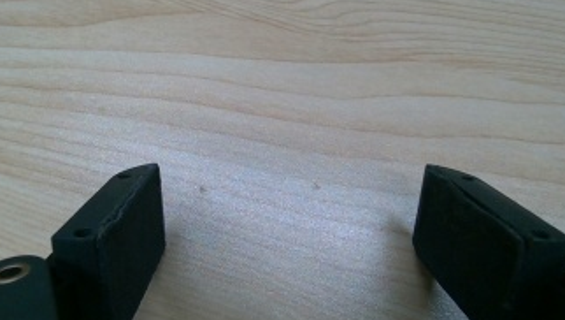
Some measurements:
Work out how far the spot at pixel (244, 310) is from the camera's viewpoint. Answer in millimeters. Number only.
94
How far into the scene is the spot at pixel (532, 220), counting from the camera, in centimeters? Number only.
6.8
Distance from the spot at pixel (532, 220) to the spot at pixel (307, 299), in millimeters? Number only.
53
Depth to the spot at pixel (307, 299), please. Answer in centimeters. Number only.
9.6
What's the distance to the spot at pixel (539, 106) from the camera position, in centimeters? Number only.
13.3
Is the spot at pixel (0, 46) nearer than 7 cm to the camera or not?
no
